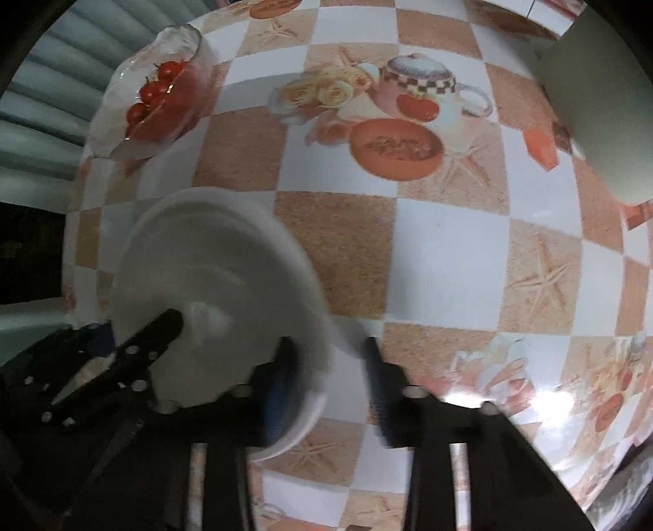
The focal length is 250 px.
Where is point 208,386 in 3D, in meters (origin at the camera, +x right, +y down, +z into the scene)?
(-0.078, 0.071, 0.138)

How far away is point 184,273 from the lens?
0.454 ft

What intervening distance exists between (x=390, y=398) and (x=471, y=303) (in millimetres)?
75

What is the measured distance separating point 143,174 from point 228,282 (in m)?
0.138

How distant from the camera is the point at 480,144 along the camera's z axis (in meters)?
0.118

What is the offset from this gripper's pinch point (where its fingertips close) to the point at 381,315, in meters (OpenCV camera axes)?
(0.026, -0.016, 0.000)

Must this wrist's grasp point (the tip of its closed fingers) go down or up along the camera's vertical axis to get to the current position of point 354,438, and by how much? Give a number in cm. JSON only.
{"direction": "down", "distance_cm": 6.4}

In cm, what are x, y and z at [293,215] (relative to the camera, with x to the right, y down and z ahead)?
(-2.0, -3.4, 13.7)

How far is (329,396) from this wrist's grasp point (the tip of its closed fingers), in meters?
0.034

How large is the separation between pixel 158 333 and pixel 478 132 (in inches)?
8.81

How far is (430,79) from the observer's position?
122 millimetres

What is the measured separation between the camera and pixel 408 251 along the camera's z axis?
127mm

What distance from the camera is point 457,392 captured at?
123 mm

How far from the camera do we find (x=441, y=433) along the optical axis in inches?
2.42

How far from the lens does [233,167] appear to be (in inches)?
5.62

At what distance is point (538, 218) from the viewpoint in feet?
0.368

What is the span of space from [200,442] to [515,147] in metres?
0.218

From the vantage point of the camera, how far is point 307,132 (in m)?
0.135

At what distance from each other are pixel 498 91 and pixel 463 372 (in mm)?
195

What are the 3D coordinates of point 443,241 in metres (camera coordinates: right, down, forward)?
(0.061, -0.019, 0.124)

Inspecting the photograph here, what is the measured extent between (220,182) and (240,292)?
0.073m

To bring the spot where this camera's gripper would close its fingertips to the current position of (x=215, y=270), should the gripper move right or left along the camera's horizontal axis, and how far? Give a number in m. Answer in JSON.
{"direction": "left", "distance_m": 0.069}
